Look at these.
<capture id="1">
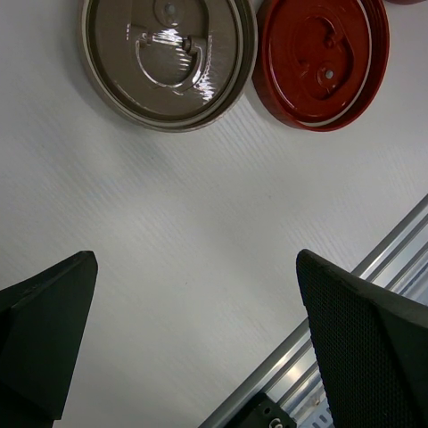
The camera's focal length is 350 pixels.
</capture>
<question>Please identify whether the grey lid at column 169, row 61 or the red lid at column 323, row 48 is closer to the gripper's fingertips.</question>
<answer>grey lid</answer>
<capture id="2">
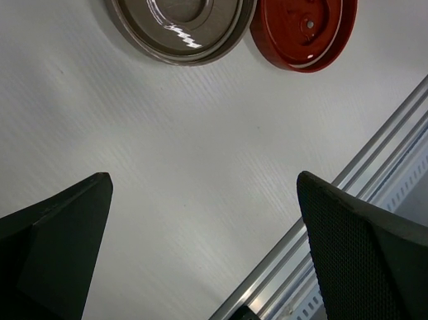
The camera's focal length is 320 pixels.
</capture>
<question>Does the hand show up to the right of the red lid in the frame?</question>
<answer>nope</answer>
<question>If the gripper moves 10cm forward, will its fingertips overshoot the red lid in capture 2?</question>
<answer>nope</answer>
